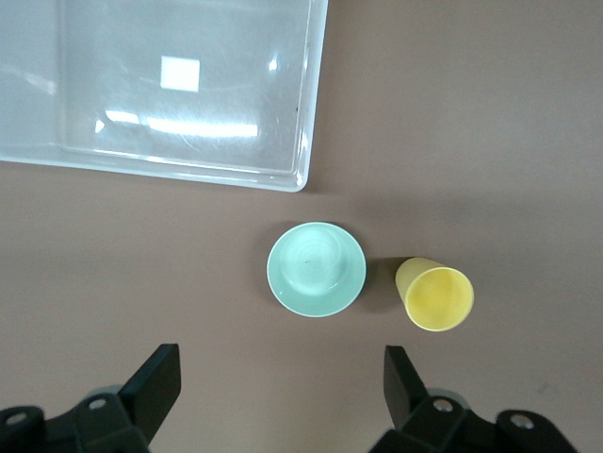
<question>Give me the range from the camera to pixel <457, 34>. (Unit: millimetres) A rough figure will do.</question>
<answer>Estimated at 435 mm.</answer>
<question>Give me the range from the camera to pixel <331, 307>. (Unit: millimetres) A rough figure will do.</question>
<answer>Estimated at 467 mm.</answer>
<question>Give me the range from the camera to pixel <252, 84>. (Unit: millimetres) A rough figure will do.</question>
<answer>Estimated at 441 mm.</answer>
<question>Give me the range from the camera to pixel <361, 30>. (Unit: millimetres) A rough figure will do.</question>
<answer>Estimated at 433 mm.</answer>
<question>Give me the range from the camera to pixel <288, 239>. (Unit: millimetres) A rough figure will do.</question>
<answer>Estimated at 474 mm.</answer>
<question>Give me the range from the camera to pixel <192, 425>. (Unit: millimetres) A rough figure will do.</question>
<answer>Estimated at 528 mm.</answer>
<question>What's the distance from my viewpoint to pixel <578, 172>, in millimetres? A rough figure will do.</question>
<answer>Somewhere near 470 mm.</answer>
